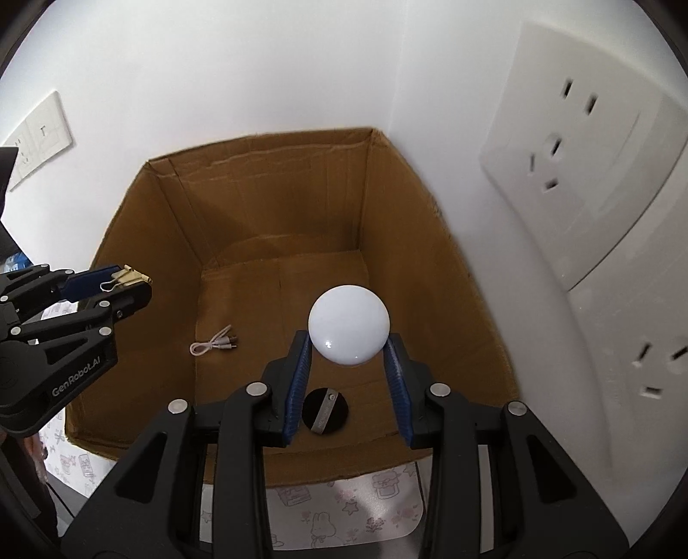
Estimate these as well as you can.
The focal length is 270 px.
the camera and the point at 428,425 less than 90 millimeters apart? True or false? True
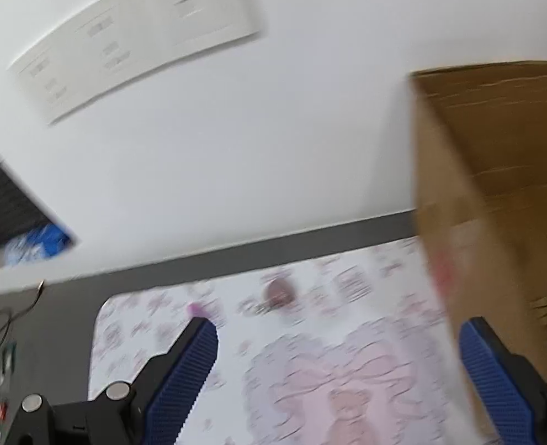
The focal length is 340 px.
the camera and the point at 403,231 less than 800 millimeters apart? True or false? True
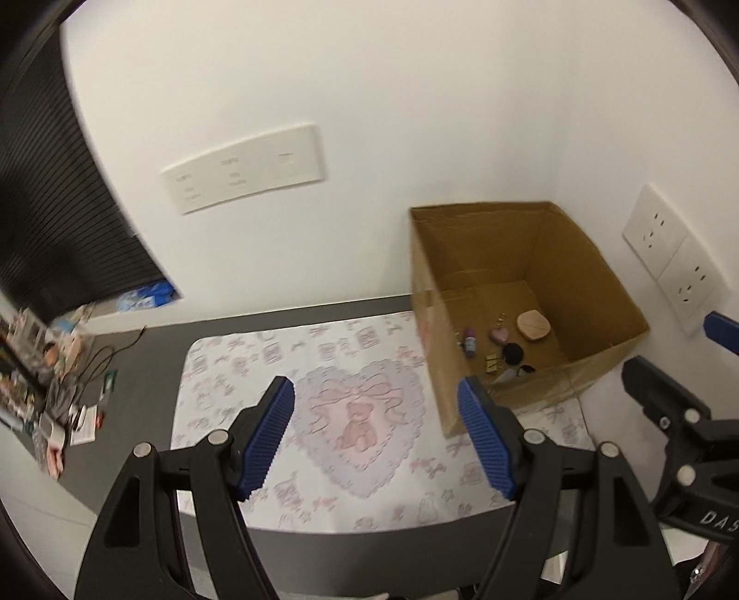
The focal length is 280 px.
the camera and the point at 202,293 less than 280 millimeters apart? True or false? False
